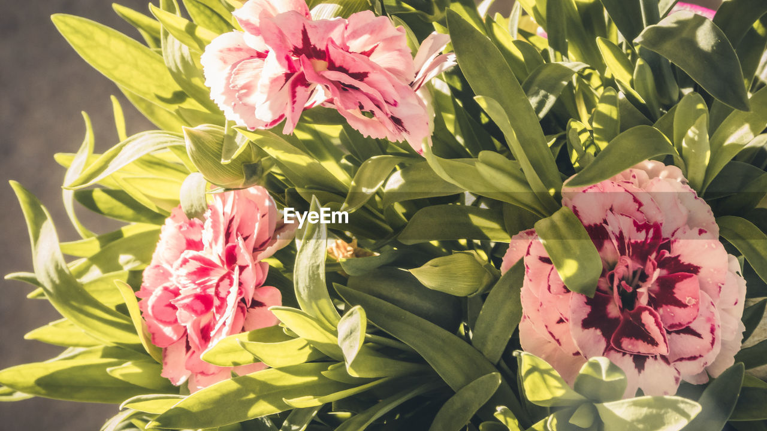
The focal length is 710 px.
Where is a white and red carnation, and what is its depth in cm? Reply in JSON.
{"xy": [637, 285], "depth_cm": 15.0}
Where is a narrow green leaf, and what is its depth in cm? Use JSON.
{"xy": [248, 397], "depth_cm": 17.0}
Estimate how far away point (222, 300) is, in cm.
18.0
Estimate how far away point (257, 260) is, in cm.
17.8
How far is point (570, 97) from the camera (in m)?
0.20
